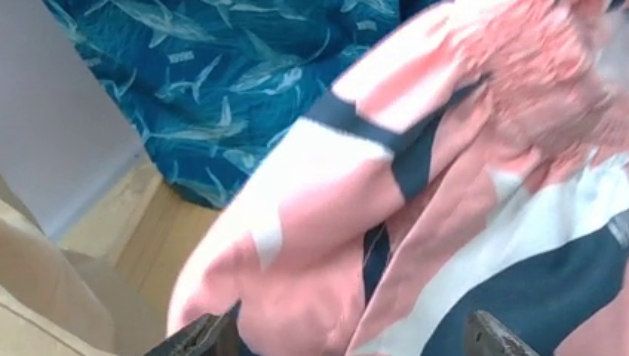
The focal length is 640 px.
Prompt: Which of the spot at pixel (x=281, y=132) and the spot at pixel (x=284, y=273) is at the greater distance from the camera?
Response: The spot at pixel (x=281, y=132), I'd say.

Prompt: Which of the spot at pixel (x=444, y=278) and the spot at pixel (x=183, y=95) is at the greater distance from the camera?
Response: The spot at pixel (x=183, y=95), I'd say.

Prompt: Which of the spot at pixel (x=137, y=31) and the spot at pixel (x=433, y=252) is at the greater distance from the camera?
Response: The spot at pixel (x=137, y=31), I'd say.

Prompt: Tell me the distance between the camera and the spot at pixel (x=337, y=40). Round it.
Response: 0.68 meters or so.

